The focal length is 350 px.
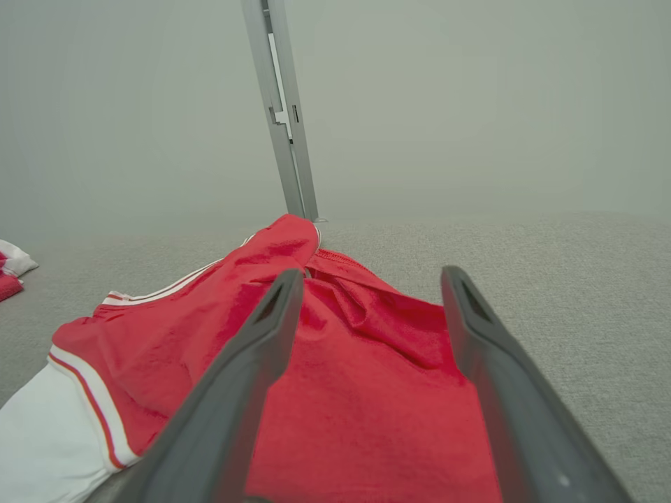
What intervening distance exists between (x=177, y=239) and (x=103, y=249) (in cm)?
10.5

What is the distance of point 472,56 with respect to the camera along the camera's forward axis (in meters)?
0.64

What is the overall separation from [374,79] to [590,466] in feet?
2.42

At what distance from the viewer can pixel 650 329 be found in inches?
9.65

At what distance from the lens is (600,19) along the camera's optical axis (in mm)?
578

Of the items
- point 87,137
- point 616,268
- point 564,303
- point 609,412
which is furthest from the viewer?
point 87,137

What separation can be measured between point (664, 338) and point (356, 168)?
62.7 cm

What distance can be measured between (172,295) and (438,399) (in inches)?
10.91

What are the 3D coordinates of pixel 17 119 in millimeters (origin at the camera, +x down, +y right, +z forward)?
(-308, -743, 823)

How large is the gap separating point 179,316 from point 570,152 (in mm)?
795

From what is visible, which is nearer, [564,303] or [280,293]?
[280,293]

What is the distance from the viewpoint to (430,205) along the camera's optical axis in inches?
31.16

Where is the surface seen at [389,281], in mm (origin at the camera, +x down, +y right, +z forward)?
(30, 54, 339)

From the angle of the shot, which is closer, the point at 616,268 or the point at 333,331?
the point at 333,331

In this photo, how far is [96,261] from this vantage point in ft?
1.56

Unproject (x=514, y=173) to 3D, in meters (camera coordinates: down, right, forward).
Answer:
(-0.172, 0.394, 0.732)

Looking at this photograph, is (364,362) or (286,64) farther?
(286,64)

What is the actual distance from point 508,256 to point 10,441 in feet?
1.46

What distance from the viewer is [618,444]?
0.592 ft

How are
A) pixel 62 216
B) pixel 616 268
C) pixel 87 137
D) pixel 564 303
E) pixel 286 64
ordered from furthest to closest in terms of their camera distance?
pixel 62 216
pixel 87 137
pixel 286 64
pixel 616 268
pixel 564 303

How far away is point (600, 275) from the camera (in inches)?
12.20

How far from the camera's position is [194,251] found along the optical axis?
1.504ft

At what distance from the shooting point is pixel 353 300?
0.824ft
